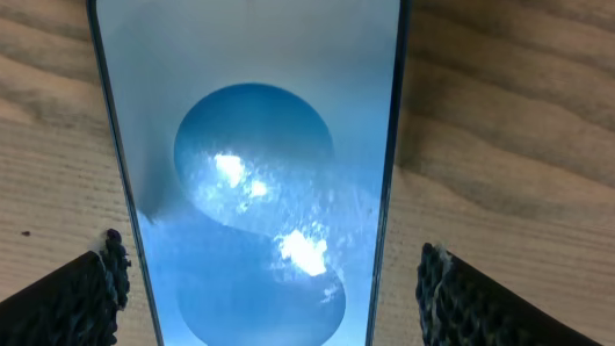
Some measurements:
the phone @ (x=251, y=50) ahead of fingertips along the tool axis (cm):
2
Image-frame vertical shift to point the fingers at the phone:
up
